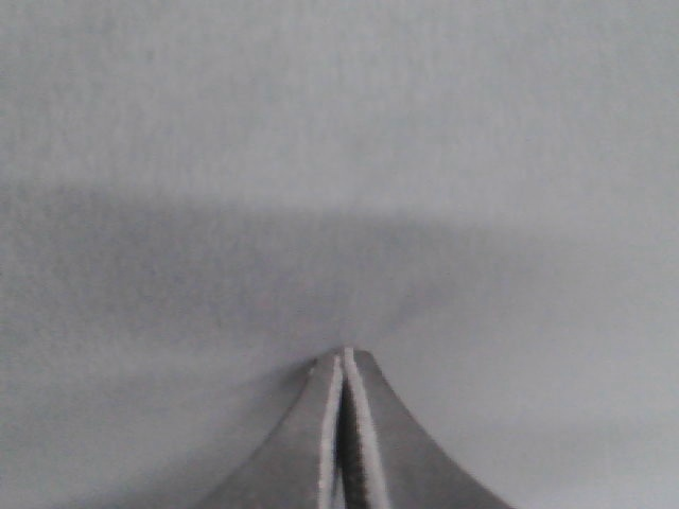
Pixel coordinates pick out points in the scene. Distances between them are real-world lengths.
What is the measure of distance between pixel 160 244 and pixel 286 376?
4.4 cm

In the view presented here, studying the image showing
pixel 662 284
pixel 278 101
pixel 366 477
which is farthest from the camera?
pixel 662 284

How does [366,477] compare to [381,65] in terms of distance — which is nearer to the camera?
[366,477]

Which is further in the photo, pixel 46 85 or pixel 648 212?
pixel 648 212

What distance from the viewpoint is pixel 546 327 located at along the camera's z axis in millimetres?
130

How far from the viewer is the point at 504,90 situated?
0.103 metres

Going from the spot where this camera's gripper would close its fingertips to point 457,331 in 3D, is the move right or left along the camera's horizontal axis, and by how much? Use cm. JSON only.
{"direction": "right", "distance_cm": 2.7}

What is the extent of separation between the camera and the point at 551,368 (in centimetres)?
13.7

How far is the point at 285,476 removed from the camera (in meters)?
0.069

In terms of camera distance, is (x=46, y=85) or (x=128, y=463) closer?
(x=46, y=85)

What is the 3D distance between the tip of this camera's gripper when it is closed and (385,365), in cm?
1.3

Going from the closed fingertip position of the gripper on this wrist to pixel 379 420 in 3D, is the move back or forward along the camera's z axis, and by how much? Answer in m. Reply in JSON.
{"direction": "back", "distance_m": 0.033}

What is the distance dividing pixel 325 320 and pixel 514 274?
45 mm

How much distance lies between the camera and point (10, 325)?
3.91 inches

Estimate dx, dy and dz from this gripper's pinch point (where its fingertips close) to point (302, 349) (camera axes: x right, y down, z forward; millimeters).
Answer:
(-10, -8, 2)

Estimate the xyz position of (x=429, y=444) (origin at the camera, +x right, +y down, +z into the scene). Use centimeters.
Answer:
(1.3, 3.0, 7.8)

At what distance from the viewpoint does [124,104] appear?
0.294 ft

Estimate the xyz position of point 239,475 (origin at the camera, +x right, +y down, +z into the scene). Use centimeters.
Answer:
(-1.4, 3.1, 6.9)

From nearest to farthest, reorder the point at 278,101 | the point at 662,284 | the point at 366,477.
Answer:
the point at 366,477 → the point at 278,101 → the point at 662,284

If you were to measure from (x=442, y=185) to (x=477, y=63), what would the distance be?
24mm

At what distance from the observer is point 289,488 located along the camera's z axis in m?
0.066

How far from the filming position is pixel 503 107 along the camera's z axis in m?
0.104

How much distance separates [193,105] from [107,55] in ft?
0.050

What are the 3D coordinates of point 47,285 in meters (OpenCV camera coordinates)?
(-0.056, 0.008, 0.099)

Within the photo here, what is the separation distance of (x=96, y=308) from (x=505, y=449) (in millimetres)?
117

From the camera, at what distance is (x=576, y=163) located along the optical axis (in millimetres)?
113

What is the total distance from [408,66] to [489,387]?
86 mm
